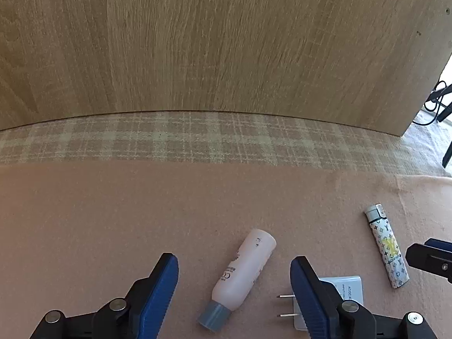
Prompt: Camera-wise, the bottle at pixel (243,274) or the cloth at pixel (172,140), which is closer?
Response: the bottle

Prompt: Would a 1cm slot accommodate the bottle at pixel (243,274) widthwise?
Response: no

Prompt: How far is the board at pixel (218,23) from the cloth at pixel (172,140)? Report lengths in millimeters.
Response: roughly 109mm

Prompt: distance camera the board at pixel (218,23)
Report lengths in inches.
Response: roughly 5.9in

